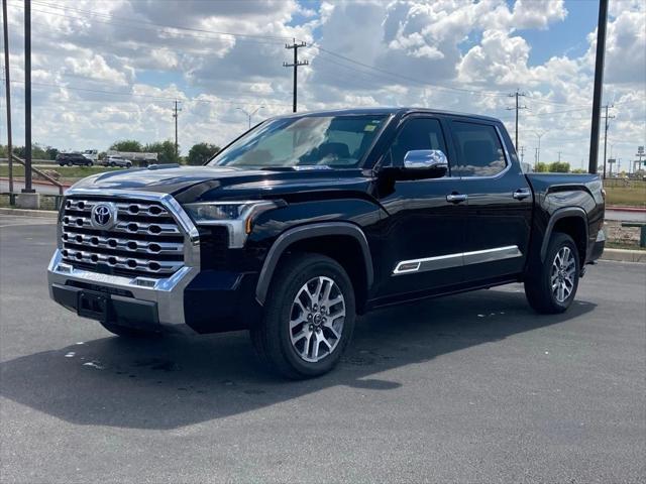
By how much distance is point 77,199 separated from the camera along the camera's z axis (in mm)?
5109

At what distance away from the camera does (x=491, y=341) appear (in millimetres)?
6500

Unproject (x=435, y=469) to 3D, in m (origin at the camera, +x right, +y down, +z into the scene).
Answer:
(0.58, 1.17, 3.69)

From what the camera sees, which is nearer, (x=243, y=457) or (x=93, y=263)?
(x=243, y=457)

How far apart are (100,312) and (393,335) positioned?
2.86 m

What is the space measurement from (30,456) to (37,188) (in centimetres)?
4168

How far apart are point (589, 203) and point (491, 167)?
182 cm

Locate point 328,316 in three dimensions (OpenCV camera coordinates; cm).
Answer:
(4, 54, 523)

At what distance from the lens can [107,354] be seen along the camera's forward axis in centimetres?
579

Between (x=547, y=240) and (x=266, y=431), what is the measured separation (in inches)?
169

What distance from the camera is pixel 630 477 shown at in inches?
144

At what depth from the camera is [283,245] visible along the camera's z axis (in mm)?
4773

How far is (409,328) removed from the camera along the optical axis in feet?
22.9

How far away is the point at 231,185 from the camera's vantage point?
185 inches

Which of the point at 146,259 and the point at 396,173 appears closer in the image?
the point at 146,259

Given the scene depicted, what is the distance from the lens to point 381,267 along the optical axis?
554cm

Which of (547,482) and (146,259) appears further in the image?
(146,259)

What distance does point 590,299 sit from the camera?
28.8 ft

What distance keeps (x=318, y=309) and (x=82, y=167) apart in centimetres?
7723

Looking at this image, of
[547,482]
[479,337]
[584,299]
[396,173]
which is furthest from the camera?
[584,299]

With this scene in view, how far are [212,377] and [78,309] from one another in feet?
3.47

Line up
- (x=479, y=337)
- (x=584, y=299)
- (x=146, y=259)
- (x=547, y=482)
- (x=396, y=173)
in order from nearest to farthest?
1. (x=547, y=482)
2. (x=146, y=259)
3. (x=396, y=173)
4. (x=479, y=337)
5. (x=584, y=299)

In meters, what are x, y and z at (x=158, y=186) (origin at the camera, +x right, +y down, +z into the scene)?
(-1.06, -0.36, 4.66)
